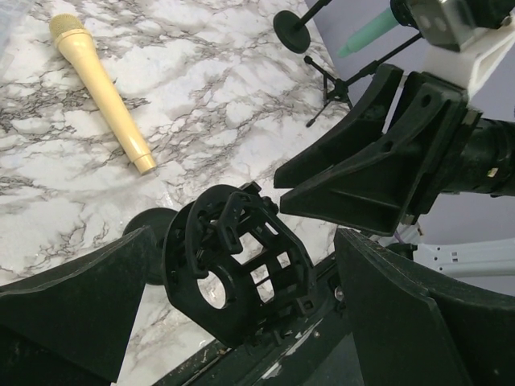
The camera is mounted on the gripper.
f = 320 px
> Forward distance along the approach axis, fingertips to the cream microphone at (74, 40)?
0.343 metres
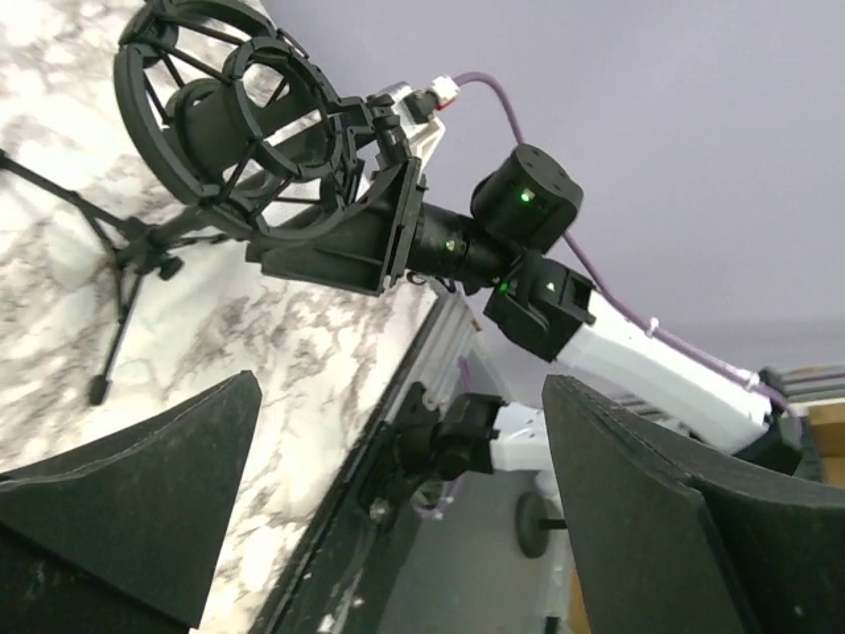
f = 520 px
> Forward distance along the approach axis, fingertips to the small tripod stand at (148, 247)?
0.207 metres
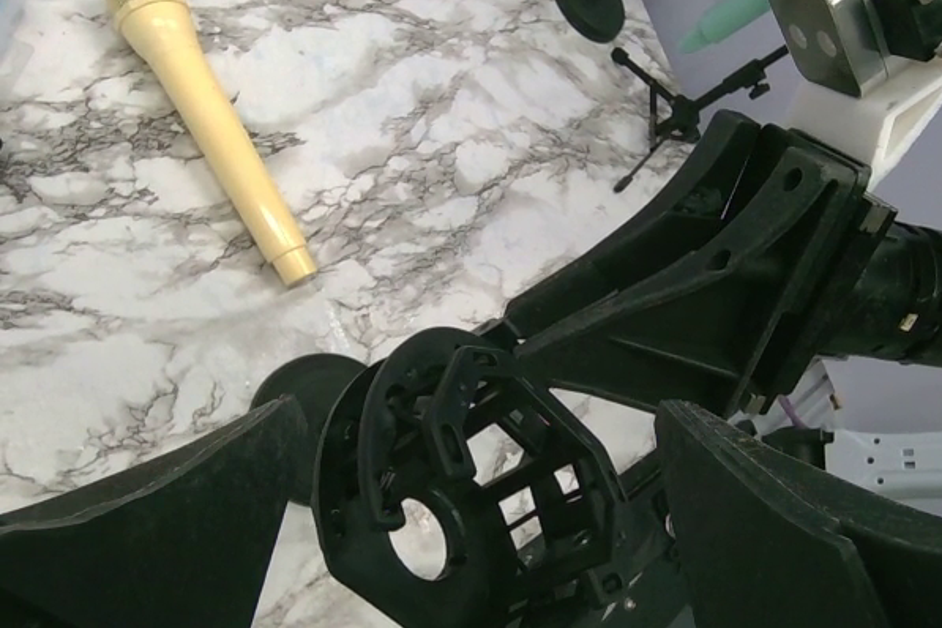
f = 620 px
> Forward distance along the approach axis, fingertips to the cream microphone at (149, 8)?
0.342 metres
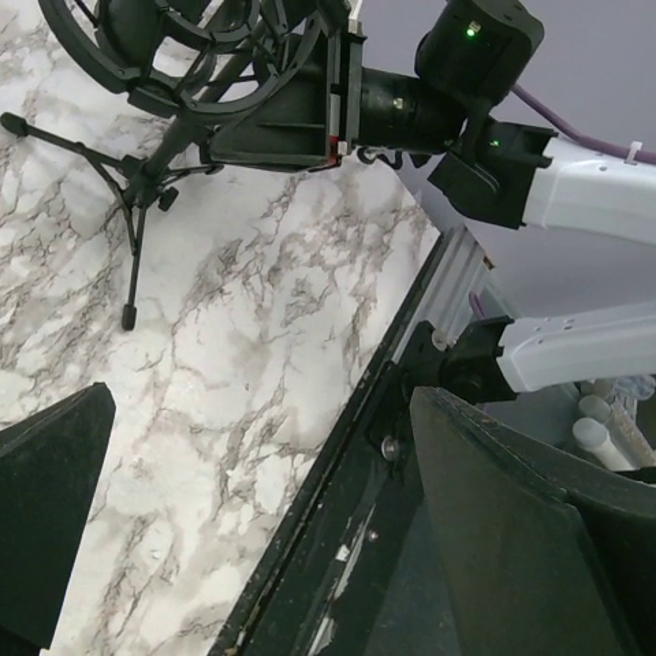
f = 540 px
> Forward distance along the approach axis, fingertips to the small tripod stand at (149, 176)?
0.290 metres
